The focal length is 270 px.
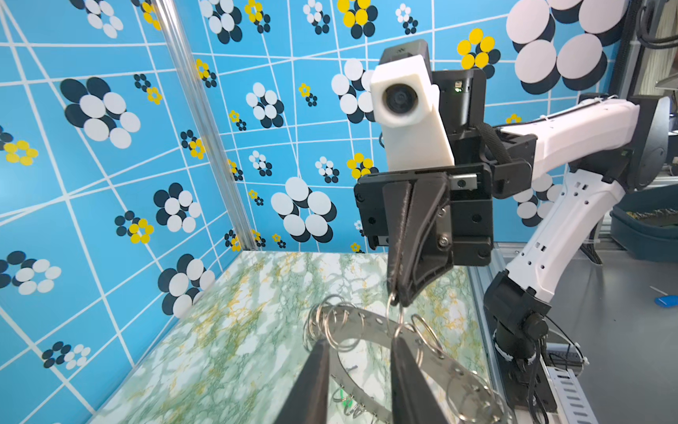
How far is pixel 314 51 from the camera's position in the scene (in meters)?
0.644

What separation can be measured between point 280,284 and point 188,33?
661mm

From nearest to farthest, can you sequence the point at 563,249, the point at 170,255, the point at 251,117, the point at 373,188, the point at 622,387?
the point at 373,188
the point at 563,249
the point at 622,387
the point at 170,255
the point at 251,117

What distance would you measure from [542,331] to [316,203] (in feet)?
2.039

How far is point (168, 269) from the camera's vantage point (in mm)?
693

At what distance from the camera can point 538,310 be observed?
0.405 metres

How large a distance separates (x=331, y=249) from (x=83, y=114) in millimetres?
667

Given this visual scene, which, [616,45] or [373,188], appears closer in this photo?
[373,188]

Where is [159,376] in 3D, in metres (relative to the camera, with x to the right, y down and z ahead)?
(-0.360, 0.310, 0.572)

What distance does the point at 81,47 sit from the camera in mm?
520

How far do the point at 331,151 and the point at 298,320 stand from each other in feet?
1.392

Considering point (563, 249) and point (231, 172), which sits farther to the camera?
point (231, 172)

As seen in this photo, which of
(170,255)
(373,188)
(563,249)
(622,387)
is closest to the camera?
(373,188)

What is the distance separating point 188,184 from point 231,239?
23.5cm

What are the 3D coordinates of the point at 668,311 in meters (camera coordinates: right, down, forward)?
(0.648, 0.186, 0.489)

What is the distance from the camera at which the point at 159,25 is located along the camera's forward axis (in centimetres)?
66.2

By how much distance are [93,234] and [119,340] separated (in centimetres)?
21.3

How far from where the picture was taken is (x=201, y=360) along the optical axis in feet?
1.935

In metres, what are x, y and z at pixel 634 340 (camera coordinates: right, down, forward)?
(0.538, 0.221, 0.459)

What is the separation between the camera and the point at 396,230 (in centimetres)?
16.2

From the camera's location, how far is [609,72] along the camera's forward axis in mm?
521

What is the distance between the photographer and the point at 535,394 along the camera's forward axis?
1.352 feet

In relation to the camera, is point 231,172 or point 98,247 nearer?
point 98,247
